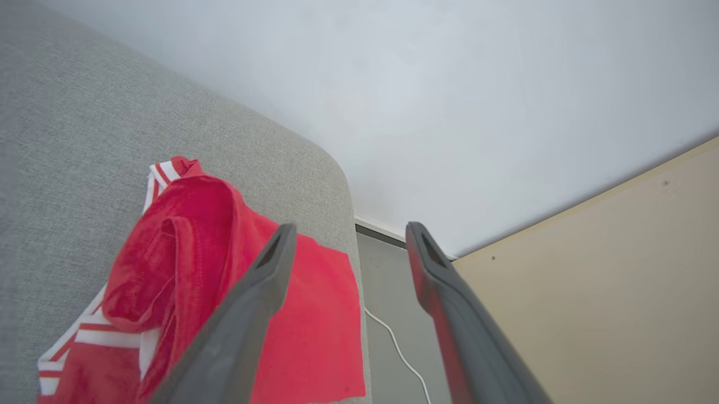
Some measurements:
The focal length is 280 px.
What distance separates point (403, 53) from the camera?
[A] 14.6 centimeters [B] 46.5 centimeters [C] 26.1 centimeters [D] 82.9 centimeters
B
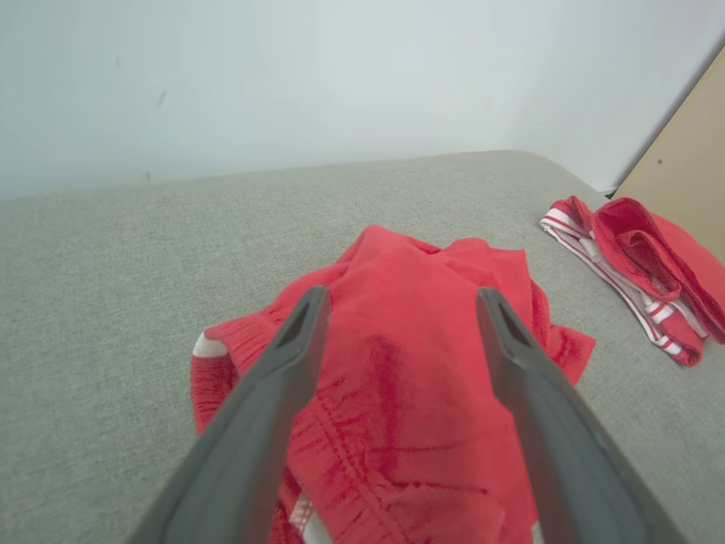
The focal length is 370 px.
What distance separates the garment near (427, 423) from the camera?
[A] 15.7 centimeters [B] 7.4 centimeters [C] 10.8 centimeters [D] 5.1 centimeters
C
